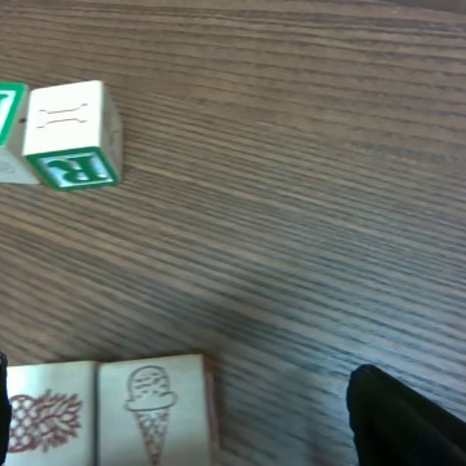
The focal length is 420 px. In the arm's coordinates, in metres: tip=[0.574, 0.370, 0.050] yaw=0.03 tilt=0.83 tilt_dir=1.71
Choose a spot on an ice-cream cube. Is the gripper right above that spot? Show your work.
Ice-cream cube: pixel (155, 403)
Going straight down, the gripper lands at: (197, 388)
Error right in the image ≈ -0.011 m
Error up in the image ≈ -0.004 m
Image right, in the arm's axes = (cos(yaw), sin(yaw)) = (cos(0.03), sin(0.03)) = (1.000, 0.030)
Image up, in the arm's axes = (-sin(yaw), cos(yaw)) = (-0.030, 1.000)
Move = error right · image right + error up · image up = -0.011 · (1.000, 0.030) + (-0.004) · (-0.030, 1.000) = (-0.011, -0.004) m
Target = tip + move = (0.574, 0.370) + (-0.011, -0.004) = (0.563, 0.366) m
Length of the move = √((-0.011)² + (-0.004)²) = 0.012 m
Lined up (within 0.02 m)? 0.012 < 0.02, so yes
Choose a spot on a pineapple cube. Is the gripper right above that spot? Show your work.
Pineapple cube: pixel (49, 417)
Going straight down, the gripper lands at: (197, 388)
Error right in the image ≈ -0.042 m
Error up in the image ≈ -0.008 m
Image right, in the arm's axes = (cos(yaw), sin(yaw)) = (cos(0.03), sin(0.03)) = (1.000, 0.030)
Image up, in the arm's axes = (-sin(yaw), cos(yaw)) = (-0.030, 1.000)
Move = error right · image right + error up · image up = -0.042 · (1.000, 0.030) + (-0.008) · (-0.030, 1.000) = (-0.042, -0.009) m
Target = tip + move = (0.574, 0.370) + (-0.042, -0.009) = (0.532, 0.361) m
Length of the move = √((-0.042)² + (-0.009)²) = 0.043 m
Lined up (within 0.02 m)? 0.043 ≥ 0.02, so no
